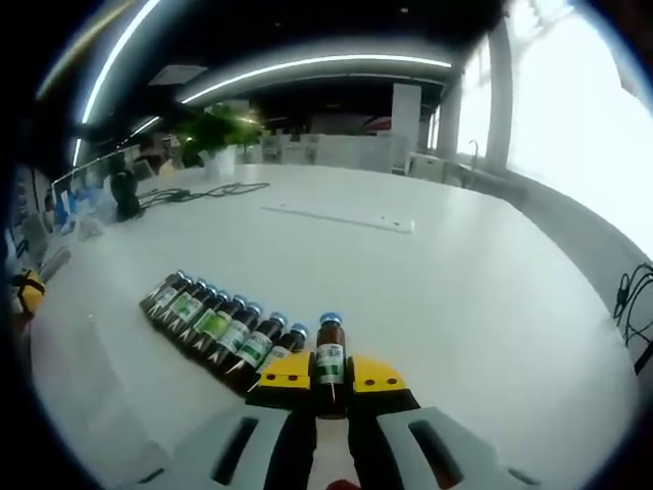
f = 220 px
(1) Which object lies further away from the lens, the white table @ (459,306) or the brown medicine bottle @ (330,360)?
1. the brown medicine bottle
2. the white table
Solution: 2. the white table
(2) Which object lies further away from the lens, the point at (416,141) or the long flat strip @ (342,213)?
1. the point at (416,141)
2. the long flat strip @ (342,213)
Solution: 1. the point at (416,141)
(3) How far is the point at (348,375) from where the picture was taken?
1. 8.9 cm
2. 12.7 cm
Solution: 1. 8.9 cm
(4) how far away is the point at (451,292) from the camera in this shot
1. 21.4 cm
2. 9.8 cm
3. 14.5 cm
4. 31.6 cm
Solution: 1. 21.4 cm
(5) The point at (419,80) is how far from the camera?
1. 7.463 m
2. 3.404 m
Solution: 2. 3.404 m
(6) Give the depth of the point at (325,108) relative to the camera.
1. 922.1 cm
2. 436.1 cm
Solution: 2. 436.1 cm
